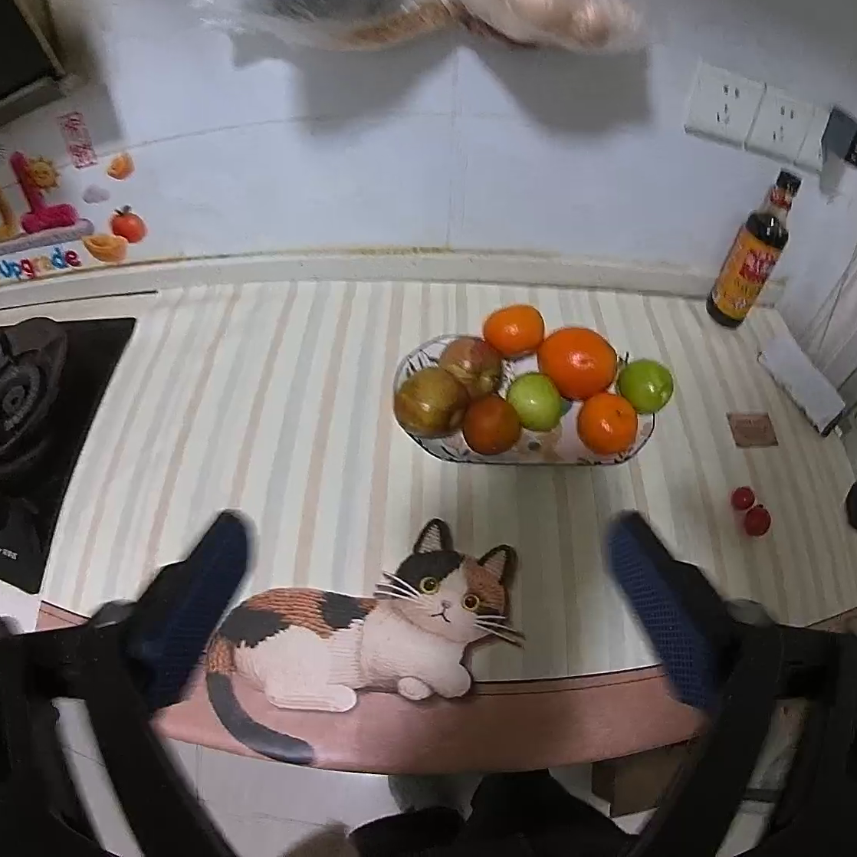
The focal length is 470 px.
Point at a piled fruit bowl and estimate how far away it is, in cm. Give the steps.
Location: (515, 395)
Edges: (531, 463), (534, 309)
Apparent size = √((534 − 531)² + (463 − 309)²) = 154 px
Real size ≈ 15.3 cm
Distance = focal length × real size ÷ apparent size = 470 × 15.3 ÷ 154 = 46.7 cm
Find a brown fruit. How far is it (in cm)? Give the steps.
Location: (430, 405)
Edges: (406, 430), (457, 380)
Apparent size = √((457 − 406)² + (430 − 380)²) = 71 px
Real size ≈ 6.2 cm
Distance = focal length × real size ÷ apparent size = 470 × 6.2 ÷ 71 = 41.0 cm
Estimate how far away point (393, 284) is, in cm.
59.8
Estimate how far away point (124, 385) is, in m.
0.493
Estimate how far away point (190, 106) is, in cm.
39.8
